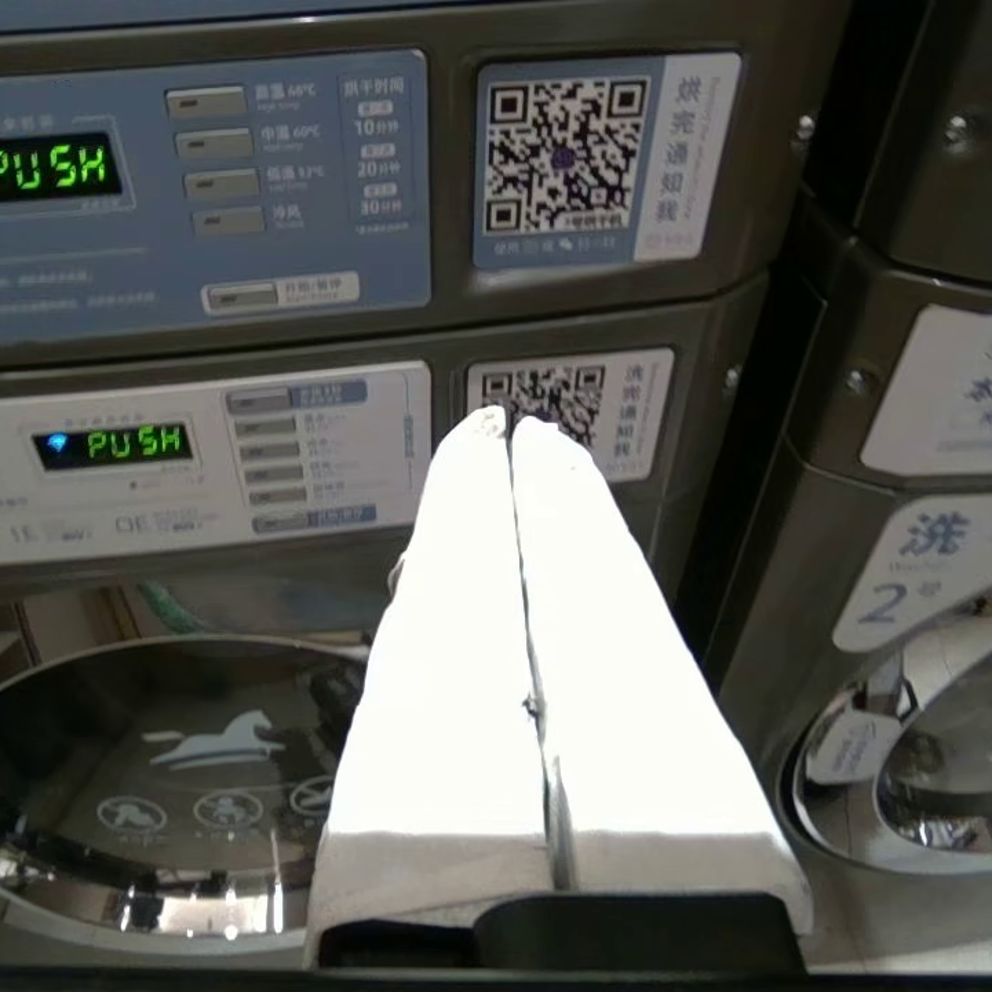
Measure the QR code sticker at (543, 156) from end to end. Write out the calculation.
Real size: about 6.4 cm
Edge pixels: (485, 156), (639, 156)
Size in the image = 639 - 485 = 154 px
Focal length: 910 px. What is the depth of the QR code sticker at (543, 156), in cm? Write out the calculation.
Distance = focal length * real size / size in the image = 910 * 6.4 / 154 = 37.8 cm
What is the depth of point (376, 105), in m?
0.333
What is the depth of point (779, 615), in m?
0.638
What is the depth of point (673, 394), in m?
0.467
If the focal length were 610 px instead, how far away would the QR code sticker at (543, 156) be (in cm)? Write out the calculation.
Distance = focal length * real size / size in the image = 610 * 6.4 / 154 = 25.4 cm
